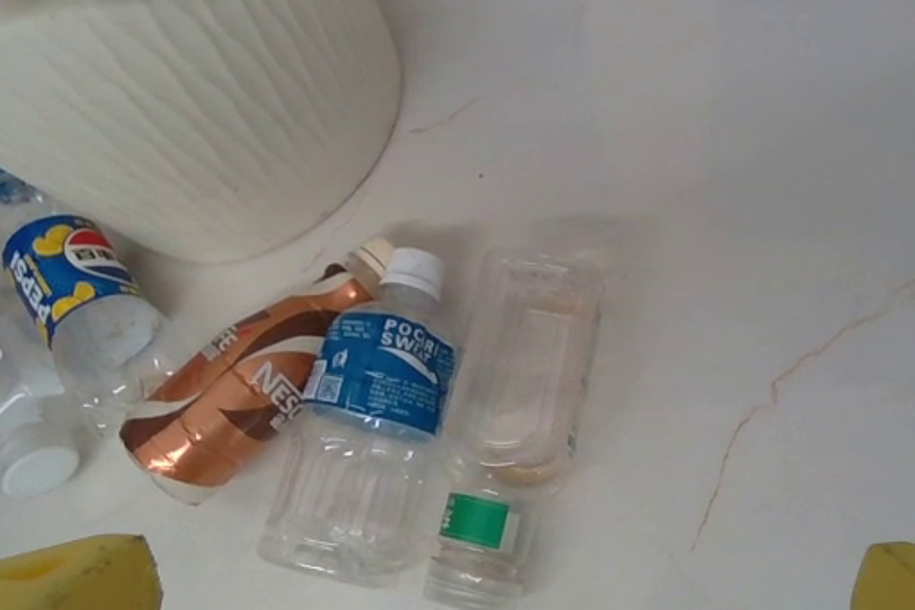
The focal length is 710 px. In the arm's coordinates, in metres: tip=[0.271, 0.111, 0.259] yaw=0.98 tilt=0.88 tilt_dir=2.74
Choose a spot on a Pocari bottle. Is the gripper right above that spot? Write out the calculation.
Pocari bottle: pixel (344, 511)
Going straight down, the gripper lands at: (623, 605)
Offset right in the image ≈ -0.115 m
Offset up in the image ≈ 0.036 m
Image right, in the arm's axes = (cos(yaw), sin(yaw)) = (cos(0.98), sin(0.98)) = (0.557, 0.830)
Image up, in the arm's axes = (-sin(yaw), cos(yaw)) = (-0.830, 0.557)
Move = offset right × image right + offset up × image up = -0.115 × (0.557, 0.830) + 0.036 × (-0.830, 0.557) = (-0.094, -0.075) m
Target = tip + move = (0.271, 0.111) + (-0.094, -0.075) = (0.177, 0.036) m
Distance to move = √((-0.094)² + (-0.075)²) = 0.120 m
Lined up (within 0.02 m)? 0.120 ≥ 0.02, so no
